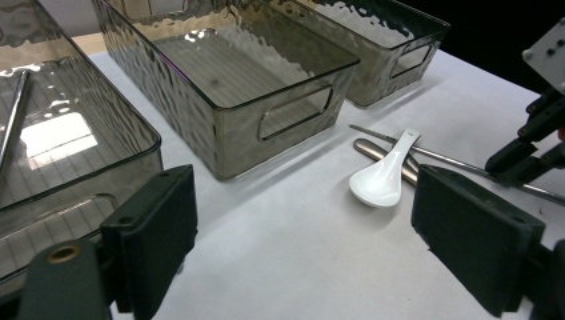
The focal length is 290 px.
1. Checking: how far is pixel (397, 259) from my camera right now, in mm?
Roughly 216 mm
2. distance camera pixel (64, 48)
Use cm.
Roughly 24.7 cm
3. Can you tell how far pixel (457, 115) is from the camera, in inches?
Roughly 14.4 in
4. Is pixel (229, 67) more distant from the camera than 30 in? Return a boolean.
False
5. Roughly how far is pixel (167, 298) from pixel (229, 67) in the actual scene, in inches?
Roughly 10.8 in
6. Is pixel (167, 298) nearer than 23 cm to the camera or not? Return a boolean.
True
